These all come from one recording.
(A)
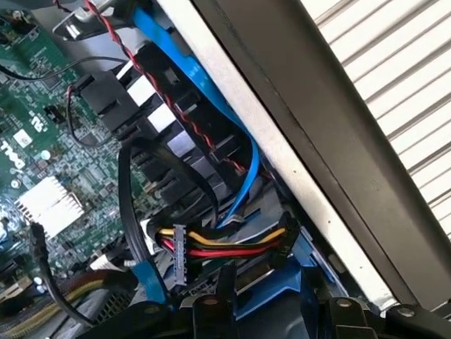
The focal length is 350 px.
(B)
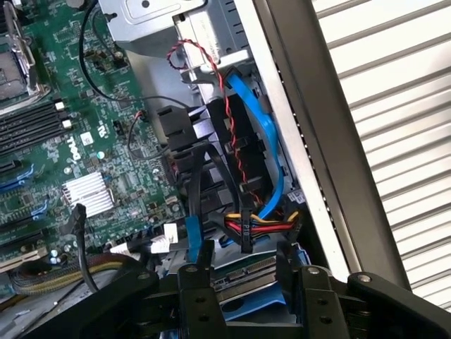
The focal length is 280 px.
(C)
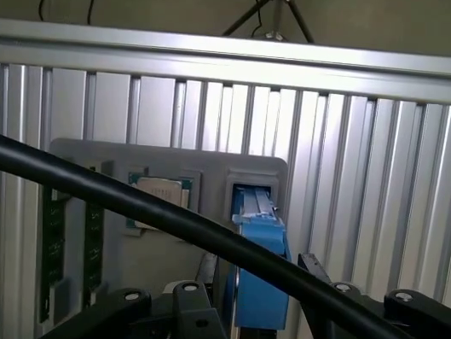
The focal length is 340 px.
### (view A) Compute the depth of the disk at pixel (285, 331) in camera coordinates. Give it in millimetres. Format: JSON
{"result_mm": 208}

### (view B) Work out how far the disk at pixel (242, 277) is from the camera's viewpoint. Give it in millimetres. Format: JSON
{"result_mm": 187}

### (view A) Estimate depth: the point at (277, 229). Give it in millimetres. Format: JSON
{"result_mm": 156}

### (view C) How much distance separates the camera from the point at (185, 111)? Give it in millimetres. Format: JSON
{"result_mm": 286}

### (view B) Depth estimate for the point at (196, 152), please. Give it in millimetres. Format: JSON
{"result_mm": 240}

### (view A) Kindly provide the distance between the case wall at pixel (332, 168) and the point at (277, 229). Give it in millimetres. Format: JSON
{"result_mm": 37}

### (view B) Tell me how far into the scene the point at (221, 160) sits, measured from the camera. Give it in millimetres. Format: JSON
{"result_mm": 236}

